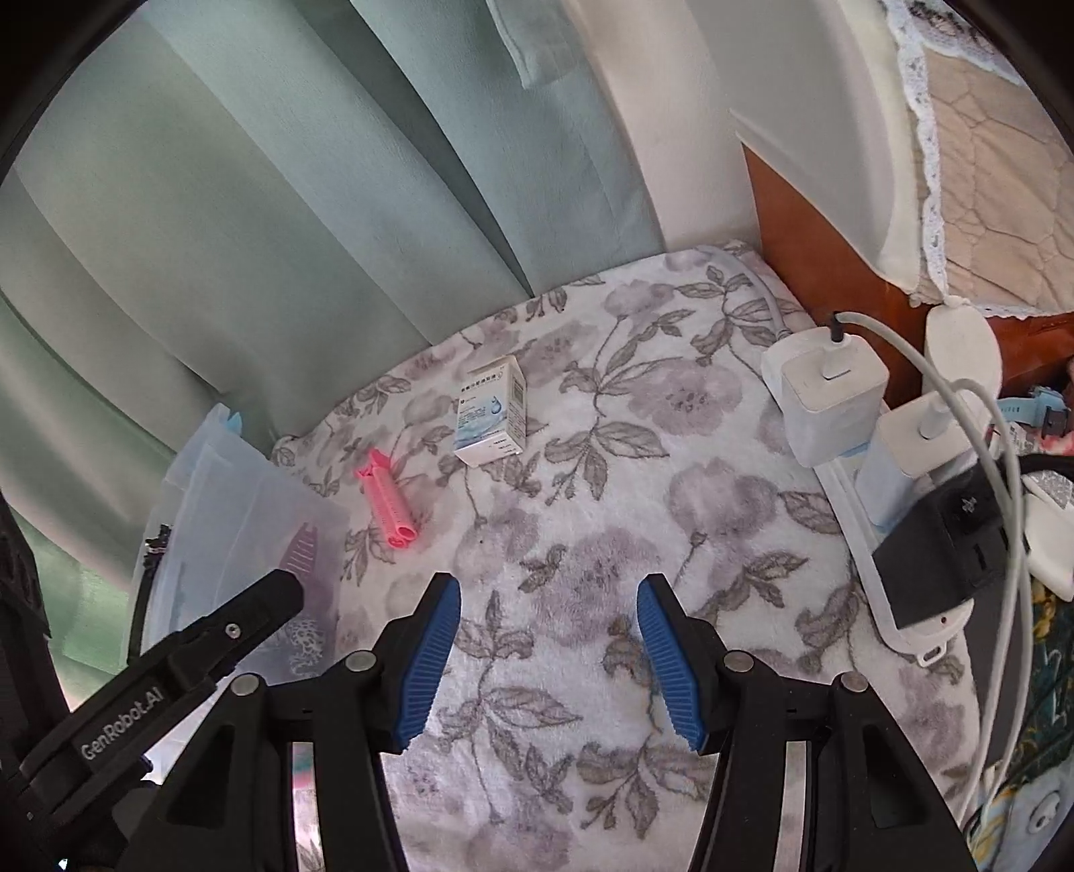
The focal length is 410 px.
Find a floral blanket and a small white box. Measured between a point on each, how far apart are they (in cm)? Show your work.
Floral blanket: at (550, 758), depth ≈ 17.8 cm
Small white box: at (490, 428), depth ≈ 27.8 cm
Offset across the image ≈ 18.5 cm
Depth offset = 27.8 - 17.8 = 10.0 cm
Straight-line distance = sqrt(offset across the image^2 + depth offset^2) = sqrt(18.5^2 + 10.0^2) = 21.0 cm
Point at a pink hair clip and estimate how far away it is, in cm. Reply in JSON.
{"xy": [389, 507], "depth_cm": 30.2}
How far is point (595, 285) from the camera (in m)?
0.342
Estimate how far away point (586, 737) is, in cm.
17.7
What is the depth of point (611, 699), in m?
0.182
